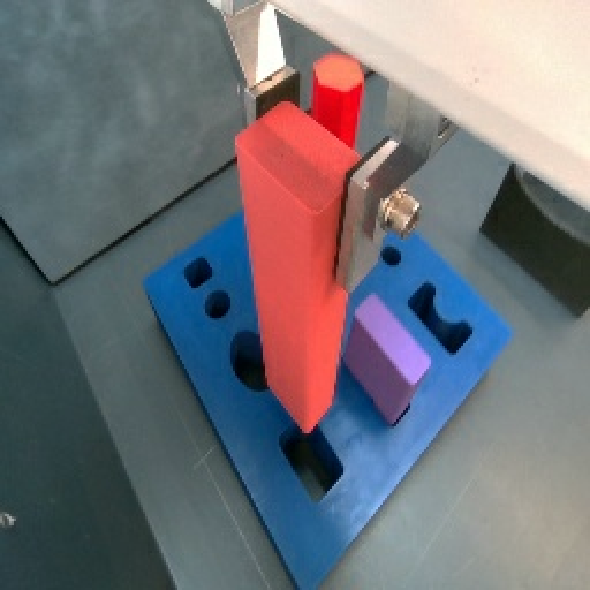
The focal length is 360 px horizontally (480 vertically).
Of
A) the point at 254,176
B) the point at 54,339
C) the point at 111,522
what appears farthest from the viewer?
the point at 54,339

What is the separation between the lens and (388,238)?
0.344 meters

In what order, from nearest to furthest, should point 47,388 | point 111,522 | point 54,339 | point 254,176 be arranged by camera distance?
point 254,176
point 111,522
point 47,388
point 54,339

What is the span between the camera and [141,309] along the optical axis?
1.198ft

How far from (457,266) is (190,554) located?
0.336 metres

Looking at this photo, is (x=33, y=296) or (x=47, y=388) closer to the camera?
(x=47, y=388)

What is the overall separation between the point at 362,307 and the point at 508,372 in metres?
0.188

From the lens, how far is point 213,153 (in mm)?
446

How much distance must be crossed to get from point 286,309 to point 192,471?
7.57 inches

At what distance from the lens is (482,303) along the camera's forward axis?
0.314m

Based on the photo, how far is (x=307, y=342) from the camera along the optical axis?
154mm

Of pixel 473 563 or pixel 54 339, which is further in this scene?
pixel 54 339

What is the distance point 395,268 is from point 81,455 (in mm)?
277

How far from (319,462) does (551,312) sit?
0.898ft

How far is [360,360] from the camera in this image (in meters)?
0.263

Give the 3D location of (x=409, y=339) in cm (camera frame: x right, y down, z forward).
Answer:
(8.0, 2.1, 23.8)

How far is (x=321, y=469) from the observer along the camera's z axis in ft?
0.976

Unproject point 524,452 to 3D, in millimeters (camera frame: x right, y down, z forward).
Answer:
(203, 100, 307)

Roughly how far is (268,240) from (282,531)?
0.162m

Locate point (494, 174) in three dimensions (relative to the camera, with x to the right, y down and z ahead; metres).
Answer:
(0.268, -0.120, 0.464)

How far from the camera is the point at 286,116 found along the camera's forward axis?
0.126 meters

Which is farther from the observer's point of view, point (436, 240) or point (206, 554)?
point (436, 240)

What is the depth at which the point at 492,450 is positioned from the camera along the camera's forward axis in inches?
12.10
